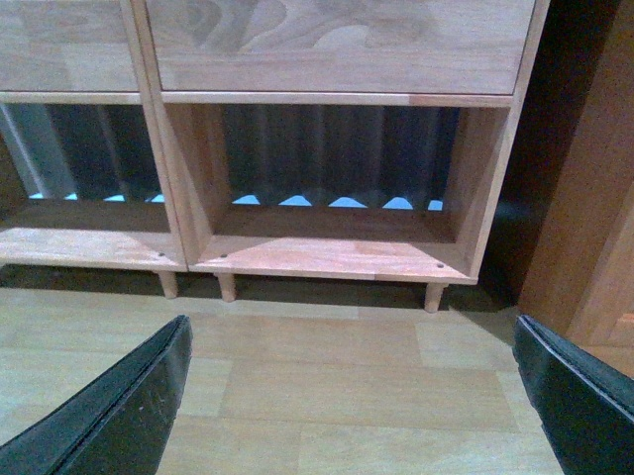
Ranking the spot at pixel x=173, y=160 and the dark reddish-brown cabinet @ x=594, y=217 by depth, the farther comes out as the spot at pixel x=173, y=160.
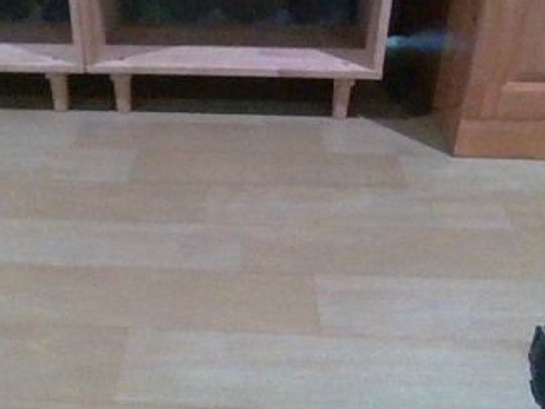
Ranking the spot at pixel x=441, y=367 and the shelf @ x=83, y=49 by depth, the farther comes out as the shelf @ x=83, y=49.
